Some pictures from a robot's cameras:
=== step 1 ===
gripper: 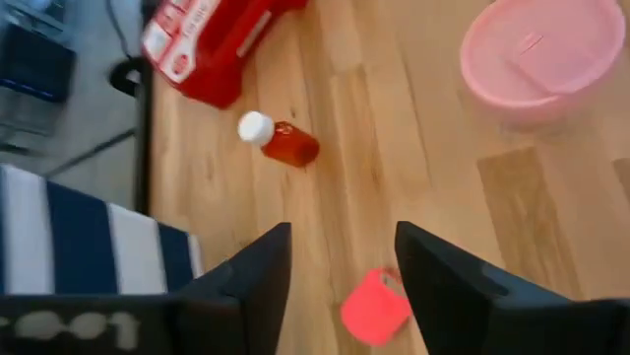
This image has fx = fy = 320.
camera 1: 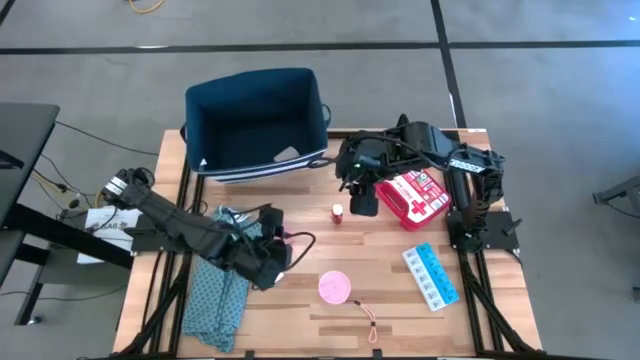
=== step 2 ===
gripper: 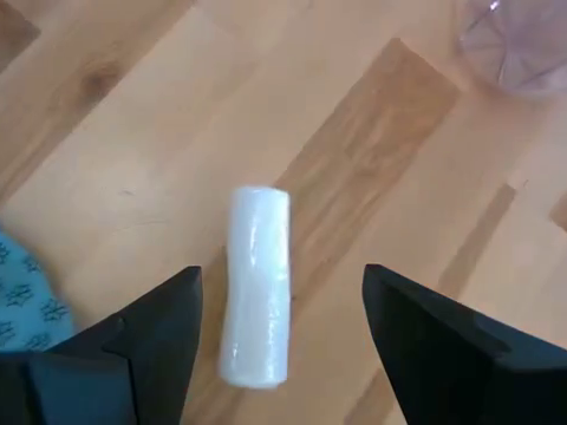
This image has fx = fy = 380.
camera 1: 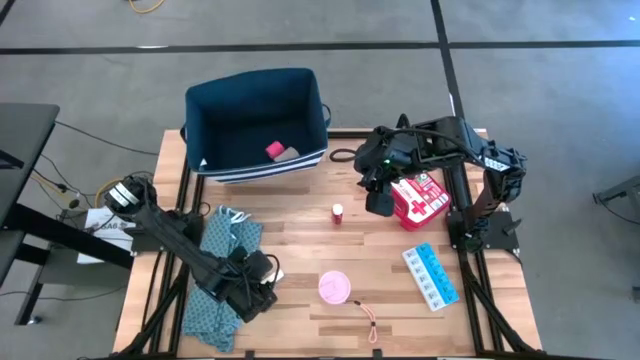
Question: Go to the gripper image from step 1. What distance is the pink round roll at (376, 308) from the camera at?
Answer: about 28.8cm

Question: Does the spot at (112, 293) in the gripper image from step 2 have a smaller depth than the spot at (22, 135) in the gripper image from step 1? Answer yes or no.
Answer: yes

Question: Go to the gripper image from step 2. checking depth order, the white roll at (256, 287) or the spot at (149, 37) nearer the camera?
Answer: the white roll at (256, 287)

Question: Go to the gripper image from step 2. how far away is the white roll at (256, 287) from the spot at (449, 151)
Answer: about 12.6cm

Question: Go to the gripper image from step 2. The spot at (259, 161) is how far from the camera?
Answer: about 18.9cm

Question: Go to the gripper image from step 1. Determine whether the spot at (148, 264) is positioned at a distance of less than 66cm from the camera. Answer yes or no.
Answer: yes

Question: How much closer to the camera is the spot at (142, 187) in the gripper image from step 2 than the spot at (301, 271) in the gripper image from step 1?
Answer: 19.7cm

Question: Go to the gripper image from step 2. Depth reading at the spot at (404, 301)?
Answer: about 8.4cm

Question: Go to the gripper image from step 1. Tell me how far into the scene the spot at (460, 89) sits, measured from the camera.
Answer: about 31.9cm

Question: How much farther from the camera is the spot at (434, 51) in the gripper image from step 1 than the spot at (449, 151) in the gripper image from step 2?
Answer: 13.1cm

